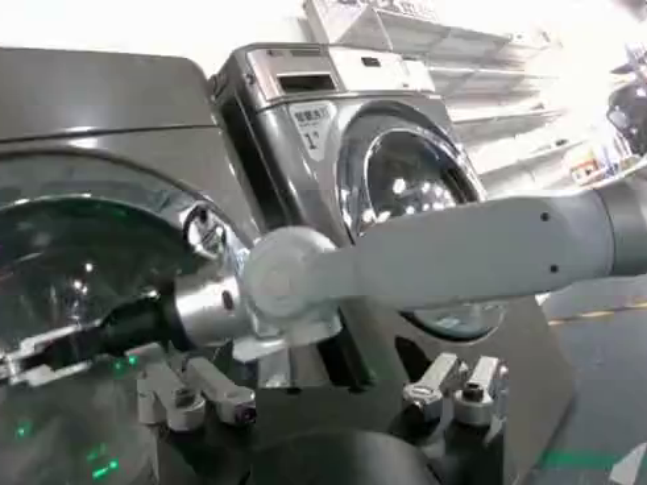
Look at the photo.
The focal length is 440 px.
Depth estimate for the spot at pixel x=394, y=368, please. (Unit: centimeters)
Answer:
79.4 centimeters
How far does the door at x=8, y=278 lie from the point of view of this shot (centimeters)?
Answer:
48.9 centimeters
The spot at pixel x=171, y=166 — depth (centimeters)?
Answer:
67.9 centimeters
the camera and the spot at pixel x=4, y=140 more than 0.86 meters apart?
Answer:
No
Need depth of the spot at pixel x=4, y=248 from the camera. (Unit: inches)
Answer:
19.1 inches
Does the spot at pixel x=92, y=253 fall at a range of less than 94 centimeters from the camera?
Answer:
Yes
